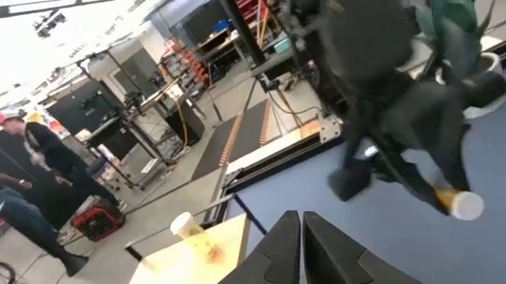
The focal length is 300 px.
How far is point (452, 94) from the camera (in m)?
0.230
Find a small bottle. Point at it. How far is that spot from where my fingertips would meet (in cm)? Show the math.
Where the fingertips would meet: at (301, 224), depth ≈ 11.0 cm
Small bottle: at (184, 227), depth ≈ 34.0 cm
Forward = object depth - fingertip depth = 34.0 - 11.0 = 23.0 cm
Right of the fingertips ≈ -11.0 cm
Down from the fingertips ≈ 4.5 cm
Total distance = sqrt(forward^2 + right^2 + down^2) = sqrt(23.0^2 + (-11.0)^2 + 4.5^2) = 25.9 cm
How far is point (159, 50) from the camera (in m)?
4.494
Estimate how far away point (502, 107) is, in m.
0.502
